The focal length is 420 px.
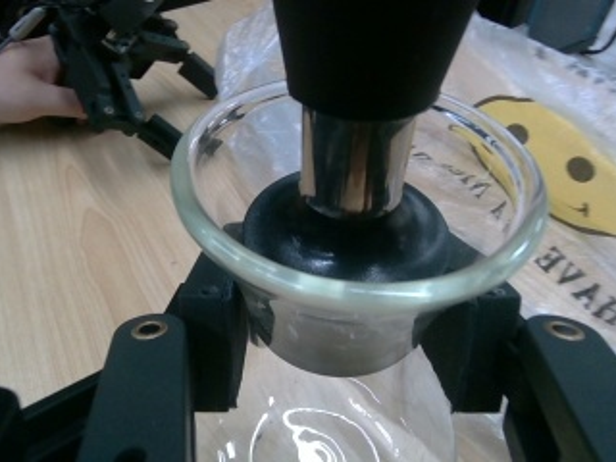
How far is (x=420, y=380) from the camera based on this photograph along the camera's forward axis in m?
0.187

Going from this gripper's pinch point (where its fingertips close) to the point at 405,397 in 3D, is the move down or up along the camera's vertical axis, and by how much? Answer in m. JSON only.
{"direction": "down", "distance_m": 0.067}

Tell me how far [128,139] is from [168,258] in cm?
14.3

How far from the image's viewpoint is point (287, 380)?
0.194 meters

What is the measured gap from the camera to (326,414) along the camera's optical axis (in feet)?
0.603

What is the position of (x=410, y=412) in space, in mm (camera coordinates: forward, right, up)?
(182, 45, -79)

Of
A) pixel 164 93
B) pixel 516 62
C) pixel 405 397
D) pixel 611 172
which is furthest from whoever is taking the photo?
pixel 164 93

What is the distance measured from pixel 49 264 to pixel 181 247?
84 mm

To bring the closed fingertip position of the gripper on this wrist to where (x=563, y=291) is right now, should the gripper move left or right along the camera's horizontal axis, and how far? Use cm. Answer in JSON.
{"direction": "right", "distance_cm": 13.6}

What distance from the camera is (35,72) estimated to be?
31.0cm

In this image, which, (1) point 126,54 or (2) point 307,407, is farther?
(1) point 126,54

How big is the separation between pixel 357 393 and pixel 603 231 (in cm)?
17.7

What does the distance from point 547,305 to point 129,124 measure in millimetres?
284

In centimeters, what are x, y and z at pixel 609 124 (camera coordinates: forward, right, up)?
(23.6, 16.8, 6.0)

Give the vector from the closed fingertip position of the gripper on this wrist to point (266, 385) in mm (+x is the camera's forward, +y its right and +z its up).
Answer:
(83, -25, -66)

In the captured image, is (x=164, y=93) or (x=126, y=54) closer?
(x=126, y=54)

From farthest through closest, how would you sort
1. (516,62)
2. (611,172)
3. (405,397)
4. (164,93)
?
(164,93), (516,62), (611,172), (405,397)

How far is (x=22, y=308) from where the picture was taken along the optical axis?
0.778 feet

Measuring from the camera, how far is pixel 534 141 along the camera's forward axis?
0.283 m

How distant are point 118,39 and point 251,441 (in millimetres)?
278

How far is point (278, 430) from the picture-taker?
0.184 m

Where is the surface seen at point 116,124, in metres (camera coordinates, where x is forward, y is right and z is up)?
(0.281, -0.131, 0.073)

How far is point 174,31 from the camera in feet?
1.170

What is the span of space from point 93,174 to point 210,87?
0.134 metres

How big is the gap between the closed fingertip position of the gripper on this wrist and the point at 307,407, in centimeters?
10.4

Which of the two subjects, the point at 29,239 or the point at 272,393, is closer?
the point at 272,393

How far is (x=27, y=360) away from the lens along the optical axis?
0.710 ft
